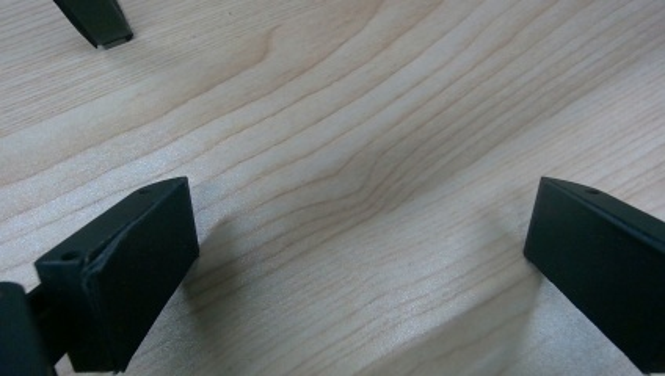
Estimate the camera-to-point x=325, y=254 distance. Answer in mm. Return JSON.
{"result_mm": 128}
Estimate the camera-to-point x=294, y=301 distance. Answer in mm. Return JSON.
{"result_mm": 121}
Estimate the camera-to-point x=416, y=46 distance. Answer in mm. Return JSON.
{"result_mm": 176}
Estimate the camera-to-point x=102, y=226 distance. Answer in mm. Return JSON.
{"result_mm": 70}
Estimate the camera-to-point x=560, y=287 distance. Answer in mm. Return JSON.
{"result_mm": 87}
